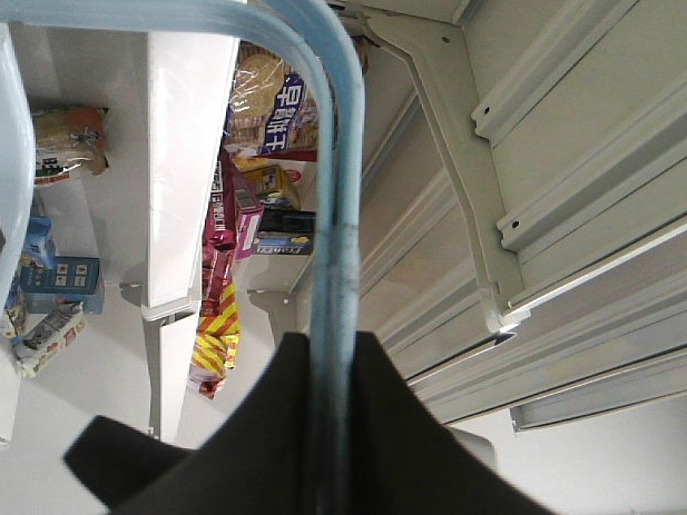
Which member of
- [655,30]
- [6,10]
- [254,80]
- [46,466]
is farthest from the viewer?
[46,466]

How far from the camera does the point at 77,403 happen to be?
130.1cm

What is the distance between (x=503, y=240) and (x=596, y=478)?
1.315 metres

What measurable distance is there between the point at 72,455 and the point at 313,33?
211 mm

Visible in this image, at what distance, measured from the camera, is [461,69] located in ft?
1.921

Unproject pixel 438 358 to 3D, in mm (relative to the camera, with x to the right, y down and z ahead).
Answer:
(107, 114, 627)

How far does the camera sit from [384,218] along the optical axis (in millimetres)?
825

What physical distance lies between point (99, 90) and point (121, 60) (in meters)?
0.066

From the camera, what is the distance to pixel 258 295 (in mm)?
1343

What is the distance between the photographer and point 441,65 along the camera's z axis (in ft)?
1.910

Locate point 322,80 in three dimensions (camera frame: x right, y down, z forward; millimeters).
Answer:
(-4, -34, 103)

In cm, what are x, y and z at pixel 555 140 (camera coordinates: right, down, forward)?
(17.1, -9.5, 44.5)

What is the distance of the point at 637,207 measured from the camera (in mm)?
364

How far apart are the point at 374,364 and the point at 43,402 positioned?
4.610 feet

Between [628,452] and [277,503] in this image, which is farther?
[628,452]

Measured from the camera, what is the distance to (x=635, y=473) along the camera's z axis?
156.0cm

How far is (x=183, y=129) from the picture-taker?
232mm

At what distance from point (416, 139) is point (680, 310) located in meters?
0.367

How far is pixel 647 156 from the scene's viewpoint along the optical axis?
13.81 inches

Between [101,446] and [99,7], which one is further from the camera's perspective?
[101,446]

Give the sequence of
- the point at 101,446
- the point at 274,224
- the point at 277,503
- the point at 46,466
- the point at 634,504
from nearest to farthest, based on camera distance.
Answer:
the point at 277,503
the point at 101,446
the point at 274,224
the point at 46,466
the point at 634,504

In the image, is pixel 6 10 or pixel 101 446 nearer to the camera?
pixel 6 10

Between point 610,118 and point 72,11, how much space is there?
372 millimetres
